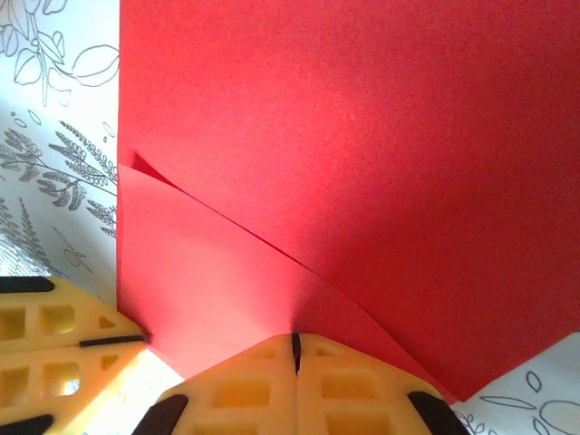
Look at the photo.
please estimate depth for pixel (88, 280)
Reply in plain English.
Answer:
It's roughly 142 millimeters from the lens.
What distance is pixel (299, 256) from the camera at? Reply in plain English.
Answer:
Around 80 millimeters.
Report the depth difference of pixel (37, 58) with respect to pixel (471, 346). Reply in plain English.
Answer:
Pixel (37, 58) is 25 millimeters farther back.
As seen in the photo, which lies farther from the camera: pixel (3, 304) or pixel (360, 192)? Reply in plain English.
Answer:
pixel (3, 304)
